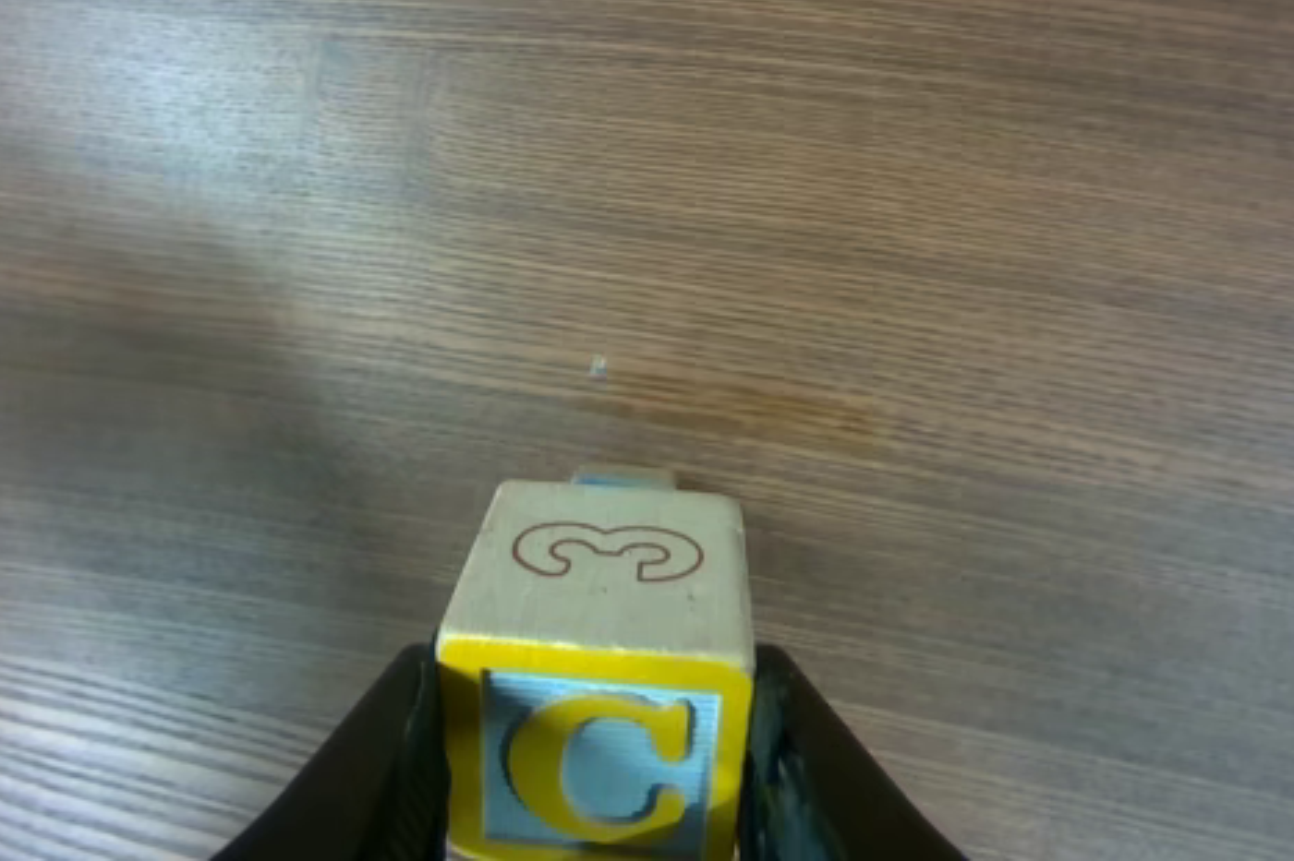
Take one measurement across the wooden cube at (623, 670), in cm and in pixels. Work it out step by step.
Real size ≈ 3.0 cm
Edge pixels: (441, 669), (752, 672)
Apparent size = √((752 − 441)² + (672 − 669)²) = 311 px
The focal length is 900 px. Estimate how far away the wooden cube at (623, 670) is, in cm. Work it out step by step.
Distance = focal length × real size ÷ apparent size = 900 × 3.0 ÷ 311 = 8.7 cm
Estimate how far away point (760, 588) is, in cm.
27.8
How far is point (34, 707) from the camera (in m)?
0.303
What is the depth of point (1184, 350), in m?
0.264
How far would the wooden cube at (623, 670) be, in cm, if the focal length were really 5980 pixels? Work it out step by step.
Distance = focal length × real size ÷ apparent size = 5980 × 3.0 ÷ 311 = 57.7 cm
